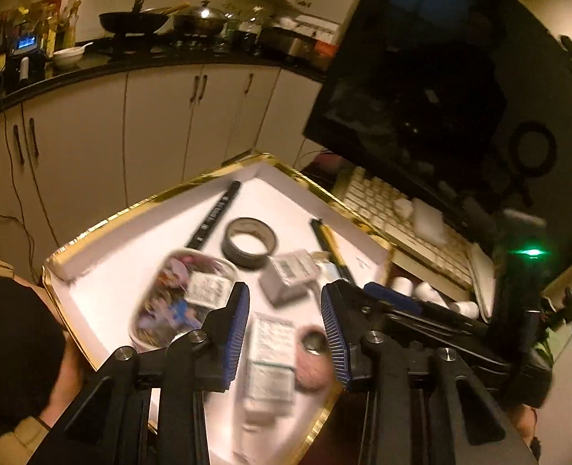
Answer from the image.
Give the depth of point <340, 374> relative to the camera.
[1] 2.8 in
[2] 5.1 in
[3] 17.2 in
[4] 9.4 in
1
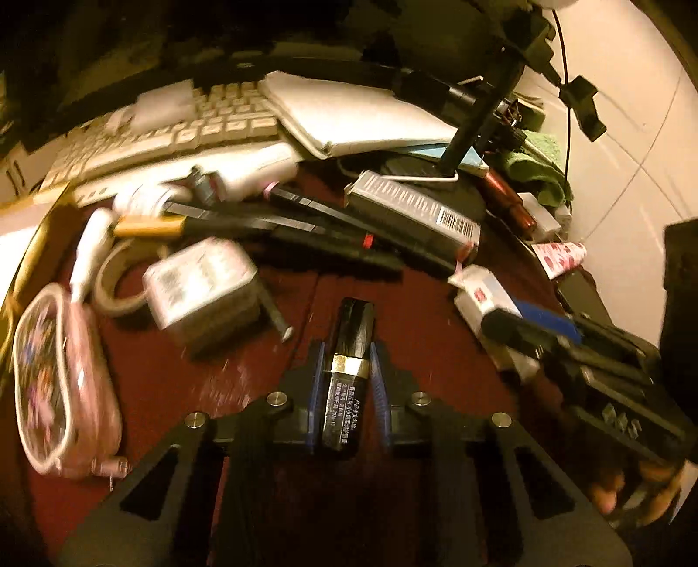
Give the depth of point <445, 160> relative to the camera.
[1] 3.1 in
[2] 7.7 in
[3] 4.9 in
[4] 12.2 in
2
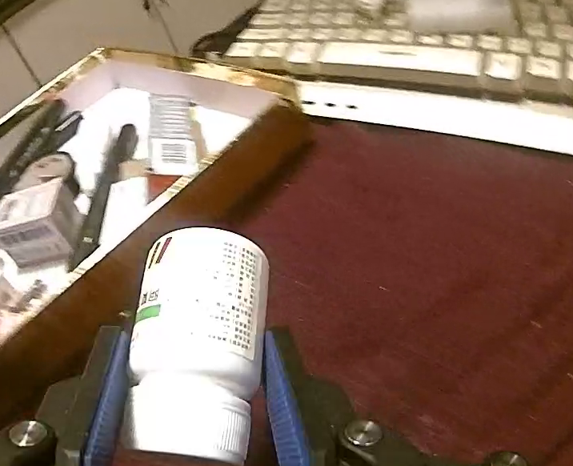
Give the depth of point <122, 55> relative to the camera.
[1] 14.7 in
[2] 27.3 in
1
